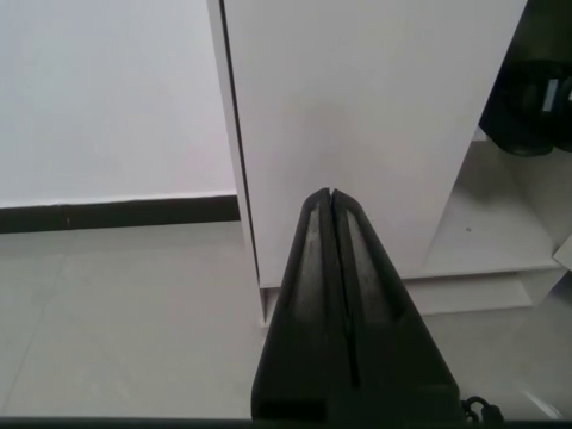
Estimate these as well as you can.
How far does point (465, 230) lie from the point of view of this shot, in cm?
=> Approx. 56.5 cm
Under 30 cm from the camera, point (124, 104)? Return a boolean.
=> False
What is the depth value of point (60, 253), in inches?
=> Approx. 27.4 in
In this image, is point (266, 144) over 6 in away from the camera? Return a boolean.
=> True
